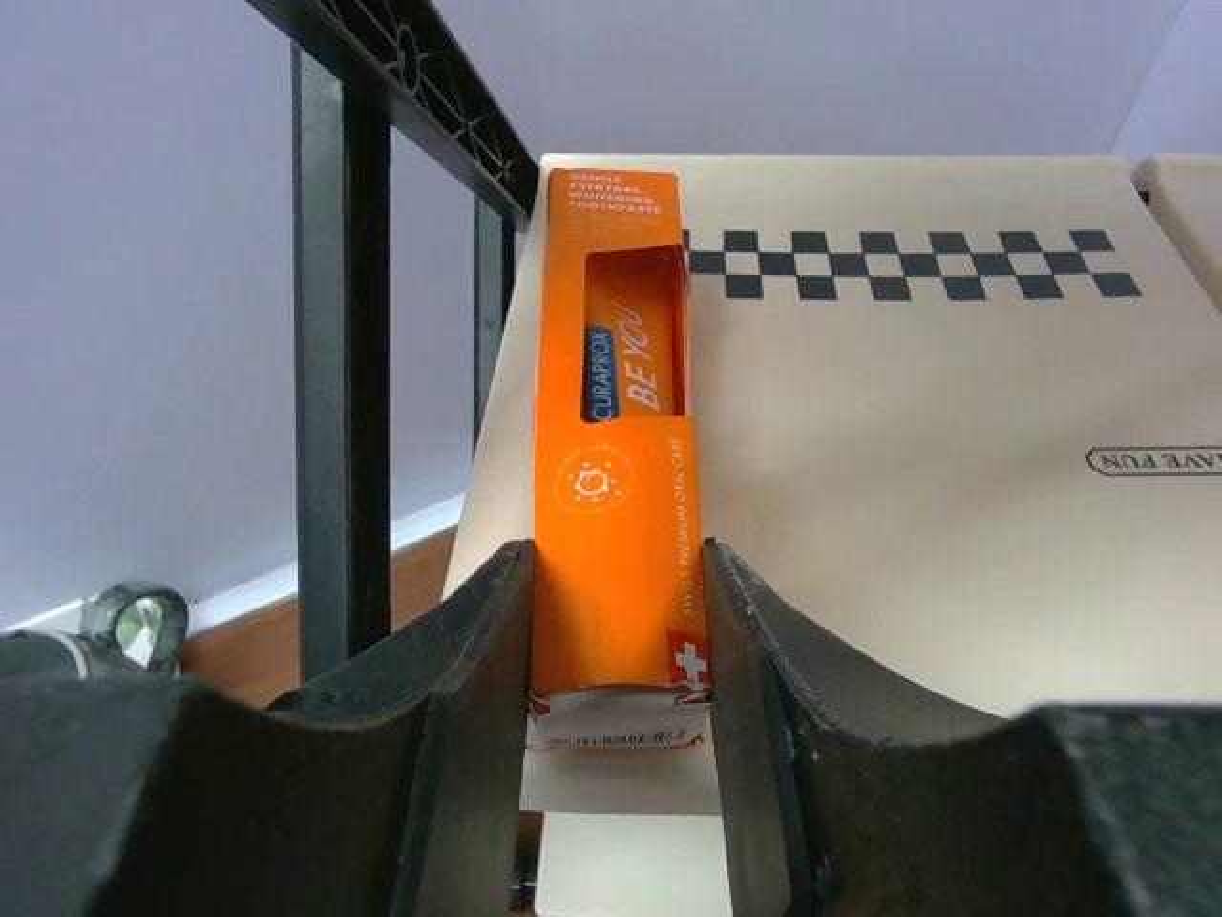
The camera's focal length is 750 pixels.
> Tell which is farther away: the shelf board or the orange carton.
Farther: the shelf board
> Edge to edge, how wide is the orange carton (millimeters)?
Something like 33 millimetres.
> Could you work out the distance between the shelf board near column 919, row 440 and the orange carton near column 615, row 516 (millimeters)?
Straight line: 107 millimetres.
